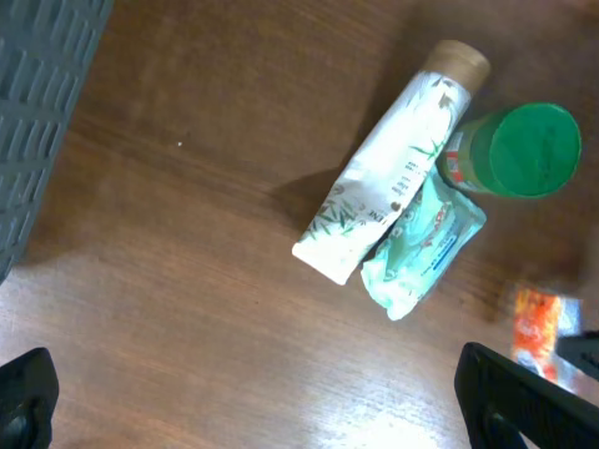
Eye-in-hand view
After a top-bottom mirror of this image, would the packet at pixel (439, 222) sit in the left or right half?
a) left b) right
b
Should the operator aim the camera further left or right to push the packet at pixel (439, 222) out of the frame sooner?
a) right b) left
b
